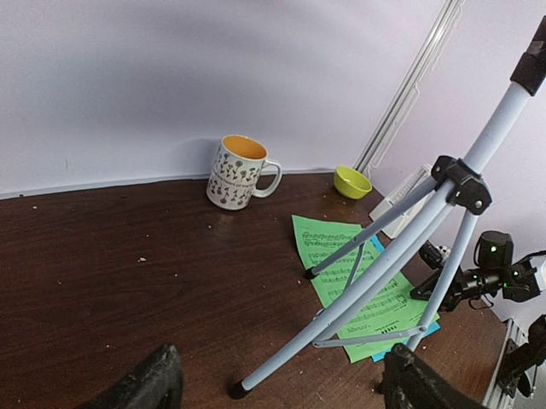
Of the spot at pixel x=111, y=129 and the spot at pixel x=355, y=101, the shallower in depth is the spot at pixel x=111, y=129.
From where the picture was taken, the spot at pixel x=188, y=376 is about 284 mm away.
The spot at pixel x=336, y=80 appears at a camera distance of 651 mm.
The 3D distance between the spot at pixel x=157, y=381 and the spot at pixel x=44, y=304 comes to 322 mm.
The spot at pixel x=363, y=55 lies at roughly 639 mm from the camera.
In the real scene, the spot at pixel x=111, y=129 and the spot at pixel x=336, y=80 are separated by 520 mm, point to point.
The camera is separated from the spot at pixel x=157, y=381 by 73 mm.
